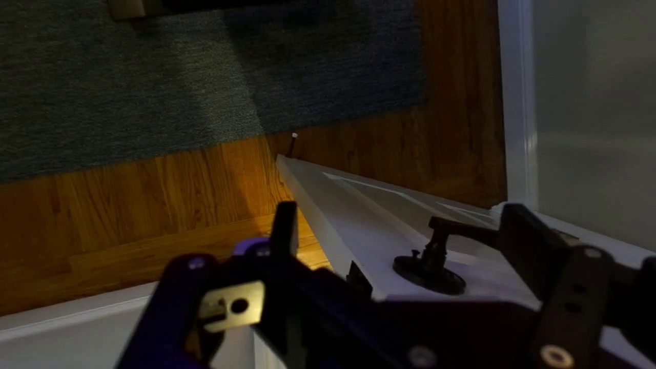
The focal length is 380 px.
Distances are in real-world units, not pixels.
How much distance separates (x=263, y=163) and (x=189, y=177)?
9.00 inches

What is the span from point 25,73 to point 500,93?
1.45 meters

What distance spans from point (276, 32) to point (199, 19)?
0.714 ft

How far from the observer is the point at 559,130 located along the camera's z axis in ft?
3.74

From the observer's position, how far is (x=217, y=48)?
3.569 ft

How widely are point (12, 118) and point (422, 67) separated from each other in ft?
3.94

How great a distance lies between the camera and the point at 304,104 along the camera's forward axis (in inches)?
46.44

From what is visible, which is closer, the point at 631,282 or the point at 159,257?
the point at 631,282

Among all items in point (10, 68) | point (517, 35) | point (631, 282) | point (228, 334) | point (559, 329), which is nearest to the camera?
point (559, 329)

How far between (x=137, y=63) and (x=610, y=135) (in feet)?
4.23

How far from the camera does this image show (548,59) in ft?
3.69

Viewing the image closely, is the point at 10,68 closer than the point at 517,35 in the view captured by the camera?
Yes

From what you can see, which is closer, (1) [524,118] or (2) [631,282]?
(2) [631,282]

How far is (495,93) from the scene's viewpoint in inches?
51.82

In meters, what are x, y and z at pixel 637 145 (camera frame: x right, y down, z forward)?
(0.751, -0.097, 0.920)

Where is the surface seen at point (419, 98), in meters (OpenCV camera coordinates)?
(0.297, -0.291, 1.255)

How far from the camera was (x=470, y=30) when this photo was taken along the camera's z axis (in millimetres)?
1251

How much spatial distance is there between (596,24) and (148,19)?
1.18m

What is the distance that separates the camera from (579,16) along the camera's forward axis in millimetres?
1002

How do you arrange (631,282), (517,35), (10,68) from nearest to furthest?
(631,282), (10,68), (517,35)

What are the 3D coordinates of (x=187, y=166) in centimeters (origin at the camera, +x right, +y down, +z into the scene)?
(-43.8, -5.7, 115.1)

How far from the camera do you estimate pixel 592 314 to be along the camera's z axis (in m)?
0.08

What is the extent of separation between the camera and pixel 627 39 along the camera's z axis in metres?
0.89
